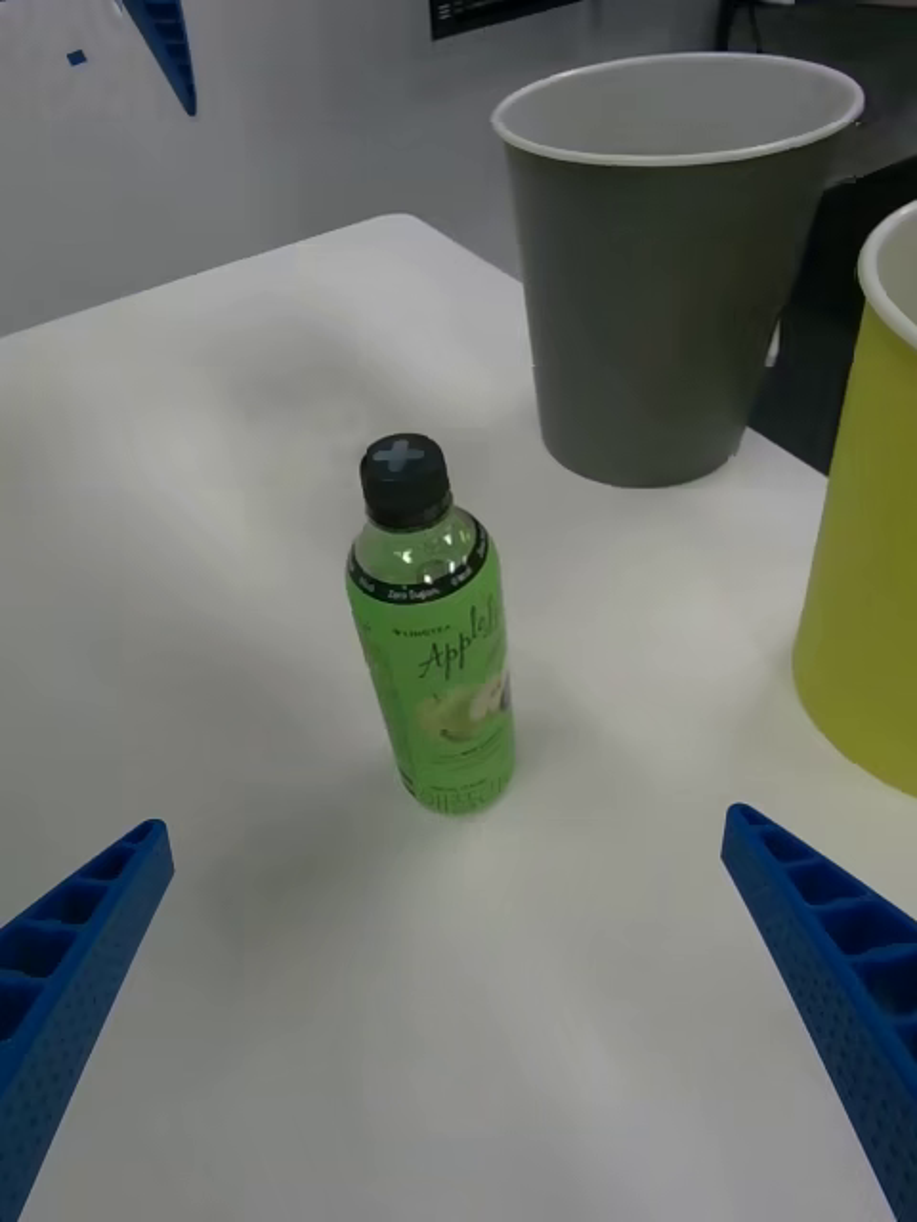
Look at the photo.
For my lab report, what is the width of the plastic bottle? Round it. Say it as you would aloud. two inches
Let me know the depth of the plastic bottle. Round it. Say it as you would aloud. eleven inches
